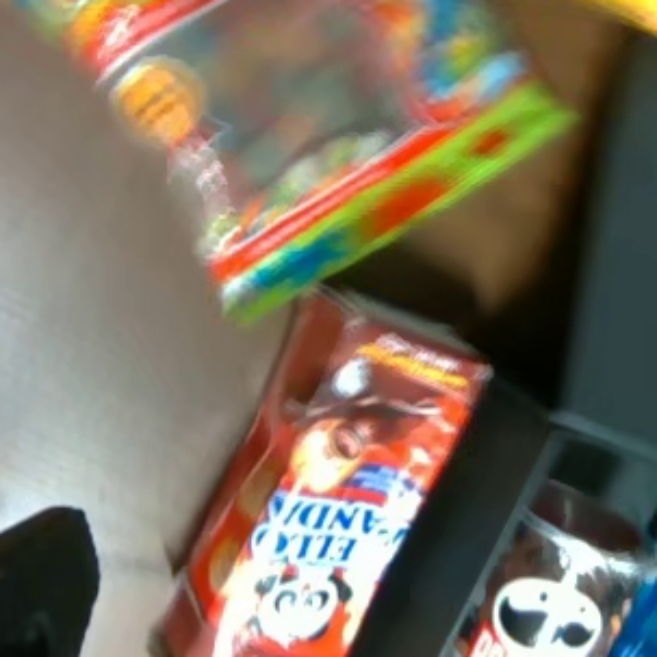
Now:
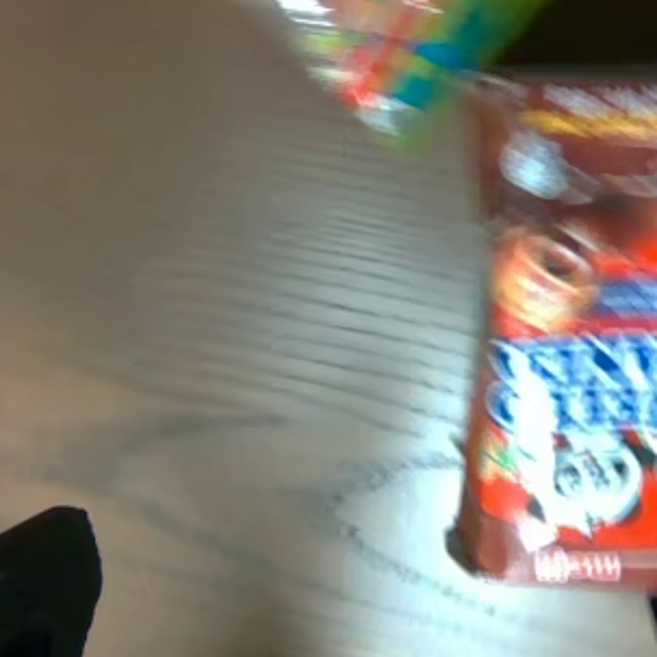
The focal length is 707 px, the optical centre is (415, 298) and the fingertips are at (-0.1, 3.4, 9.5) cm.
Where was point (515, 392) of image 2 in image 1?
[274, 530]
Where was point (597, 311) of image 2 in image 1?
[351, 483]
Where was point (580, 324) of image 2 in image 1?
[336, 489]
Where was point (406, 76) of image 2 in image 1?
[260, 267]
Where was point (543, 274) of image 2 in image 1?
[327, 450]
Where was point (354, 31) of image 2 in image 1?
[242, 222]
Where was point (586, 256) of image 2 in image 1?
[358, 445]
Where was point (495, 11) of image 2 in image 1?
[339, 247]
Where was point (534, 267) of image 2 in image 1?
[323, 444]
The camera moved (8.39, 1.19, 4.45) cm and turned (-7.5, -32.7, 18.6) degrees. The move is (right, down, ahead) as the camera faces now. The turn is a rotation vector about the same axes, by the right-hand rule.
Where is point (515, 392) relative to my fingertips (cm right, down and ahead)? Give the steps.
Match in image 1: (274, 530)
Lens distortion: small
With the camera's turn undone = (274, 530) rotated by (7.5, 32.7, -18.6) degrees = (756, 410)
Parallax in x = 756 - 515 = 241 px
Pixels from centre = 756 - 415 = 341 px
Depth = (focal length · move right - pixels from centre · move ahead) / parallax = (707 · 8.39 - 341 · 4.45) / 241 = (5931.73 - 1517.45) / 241 = 4414.28 / 241 = 18.3 cm
Right of the camera = (x - centre x) · depth / focal length = (515 - 415) · 18.3 / 707 = 2.6 cm
Down from the camera = (y - centre y) · depth / focal length = (392 - 298) · 18.3 / 707 = 2.4 cm
Offset = (right, down, depth) - fingertips = (2.6, 2.4, 18.3) - (-0.1, 3.4, 9.5) = (2.7, -1.0, 8.8) cm
Between the fingers? no
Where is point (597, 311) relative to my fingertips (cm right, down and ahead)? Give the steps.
Match in image 1: (351, 483)
Lens distortion: small
With the camera's turn undone = (351, 483) rotated by (7.5, 32.7, -18.6) degrees = (831, 345)
Parallax in x = 831 - 597 = 234 px
Pixels from centre = 831 - 415 = 416 px
Depth = (focal length · move right - pixels from centre · move ahead) / parallax = (707 · 8.39 - 416 · 4.45) / 234 = (5931.73 - 1851.2) / 234 = 4080.53 / 234 = 17.4 cm
Right of the camera = (x - centre x) · depth / focal length = (597 - 415) · 17.4 / 707 = 4.5 cm
Down from the camera = (y - centre y) · depth / focal length = (311 - 298) · 17.4 / 707 = 0.3 cm
Offset = (right, down, depth) - fingertips = (4.5, 0.3, 17.4) - (-0.1, 3.4, 9.5) = (4.6, -3.1, 7.9) cm
Between the fingers? no
